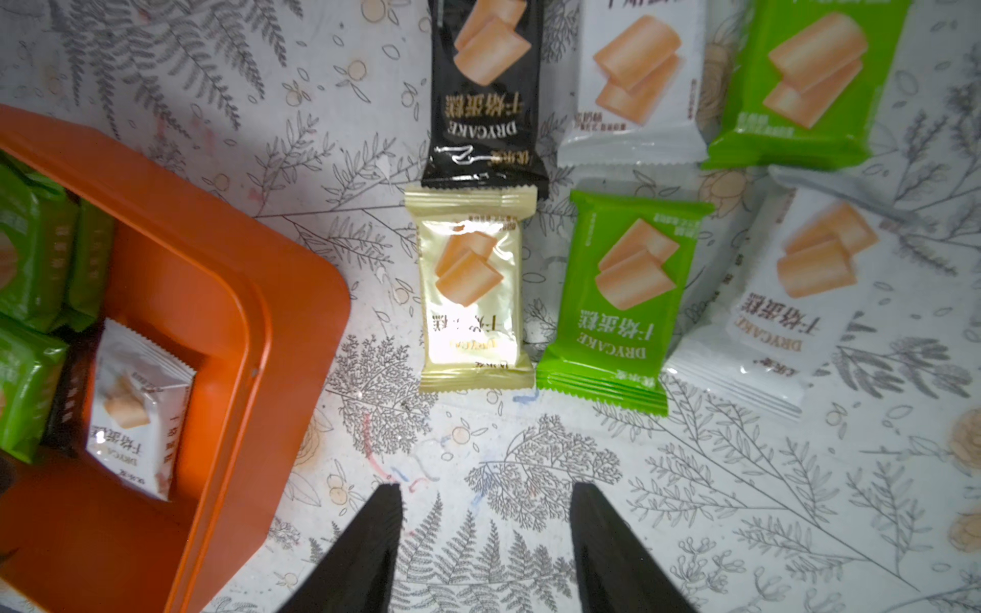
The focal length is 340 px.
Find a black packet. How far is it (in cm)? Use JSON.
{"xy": [485, 118], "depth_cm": 13.3}
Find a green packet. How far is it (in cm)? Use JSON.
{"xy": [635, 239], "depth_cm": 13.3}
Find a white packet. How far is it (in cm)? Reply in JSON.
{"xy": [144, 381], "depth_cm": 17.8}
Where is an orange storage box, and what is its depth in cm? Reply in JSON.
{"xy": [189, 284], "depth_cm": 18.4}
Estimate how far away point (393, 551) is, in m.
0.09
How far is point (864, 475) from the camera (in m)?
0.15
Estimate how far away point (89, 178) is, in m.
0.12
